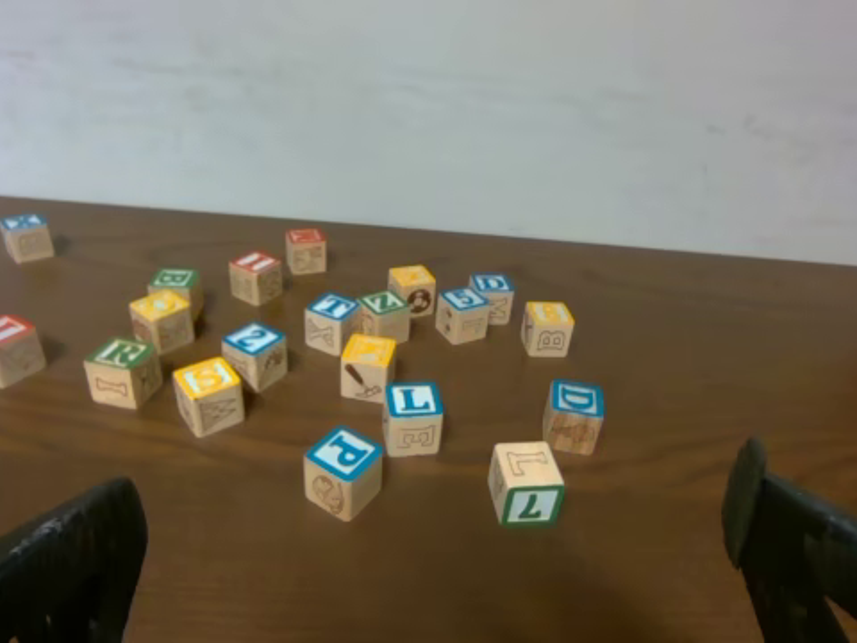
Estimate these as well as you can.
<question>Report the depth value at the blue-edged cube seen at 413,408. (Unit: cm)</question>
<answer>32.3 cm</answer>
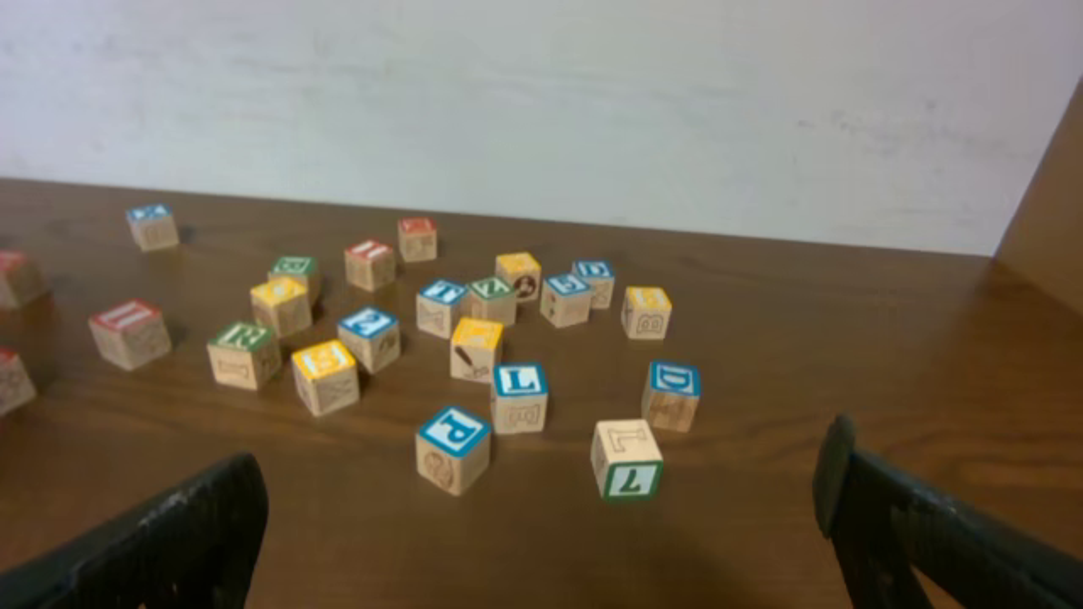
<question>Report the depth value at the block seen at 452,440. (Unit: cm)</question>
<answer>28.2 cm</answer>
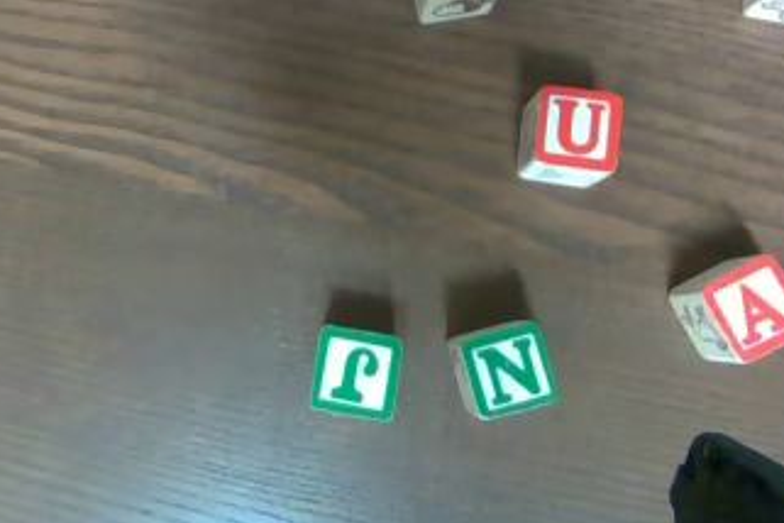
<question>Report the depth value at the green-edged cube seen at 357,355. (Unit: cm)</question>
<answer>28.7 cm</answer>
